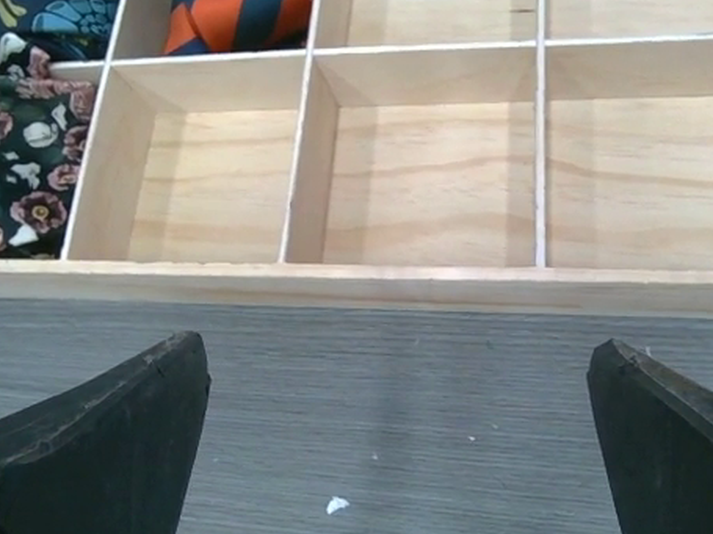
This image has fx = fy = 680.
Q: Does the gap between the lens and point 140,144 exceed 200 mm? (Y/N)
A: Y
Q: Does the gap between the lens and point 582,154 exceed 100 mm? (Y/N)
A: Y
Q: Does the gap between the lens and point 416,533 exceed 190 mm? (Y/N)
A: Y
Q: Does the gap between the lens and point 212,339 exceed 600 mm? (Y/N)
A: N
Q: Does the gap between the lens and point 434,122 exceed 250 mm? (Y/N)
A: Y
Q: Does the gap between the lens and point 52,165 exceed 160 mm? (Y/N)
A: Y
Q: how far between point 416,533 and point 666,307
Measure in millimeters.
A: 148
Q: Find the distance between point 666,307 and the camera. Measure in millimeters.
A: 290
